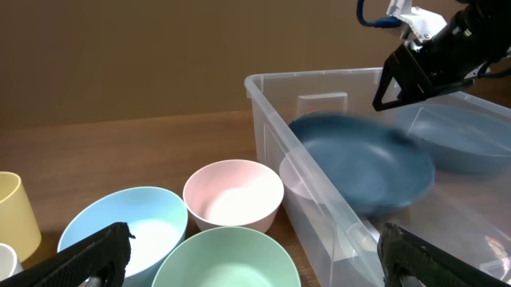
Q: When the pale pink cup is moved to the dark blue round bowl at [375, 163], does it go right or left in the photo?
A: right
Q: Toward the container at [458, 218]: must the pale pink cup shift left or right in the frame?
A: right
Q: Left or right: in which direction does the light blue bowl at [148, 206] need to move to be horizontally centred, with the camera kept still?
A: right
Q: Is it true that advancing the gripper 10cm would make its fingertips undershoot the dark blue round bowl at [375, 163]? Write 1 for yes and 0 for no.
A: 1
